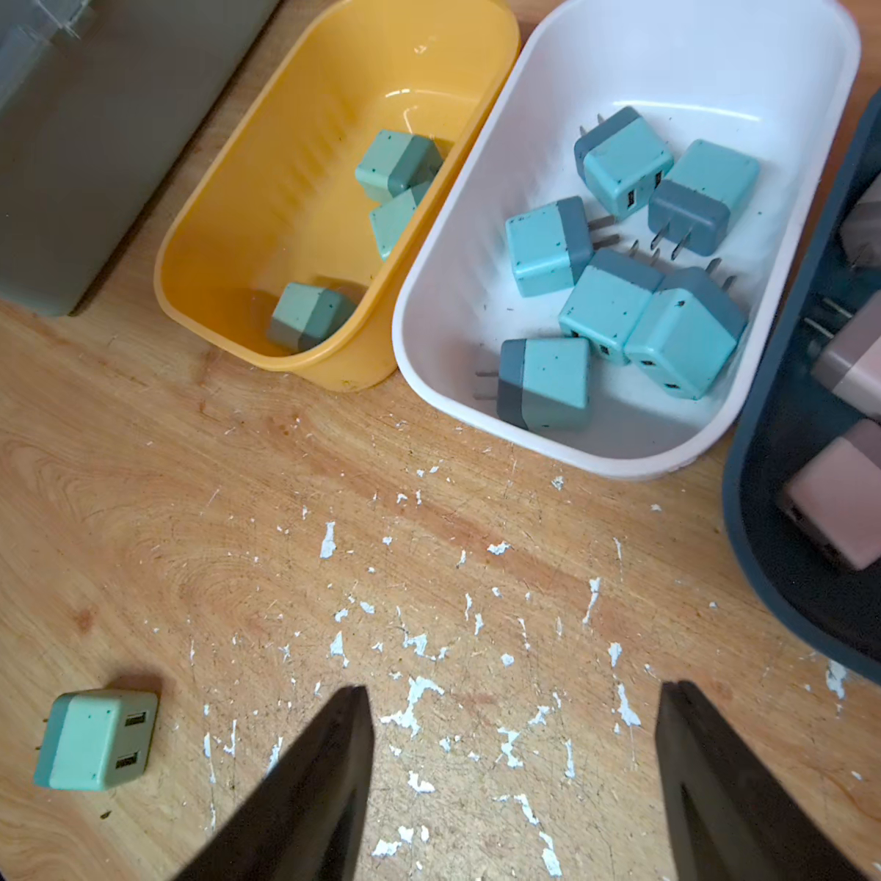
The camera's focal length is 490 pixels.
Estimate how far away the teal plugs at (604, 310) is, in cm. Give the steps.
Real span ≈ 4.6 cm
Edges: (591, 342), (627, 258)
Span in pixels = √((627 − 591)² + (342 − 258)²) = 91 px
Distance = focal length × real span / span in pixels = 490 × 4.6 / 91 = 24.8 cm
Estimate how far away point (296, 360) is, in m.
0.246
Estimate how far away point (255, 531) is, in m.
0.300
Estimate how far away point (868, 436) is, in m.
0.202
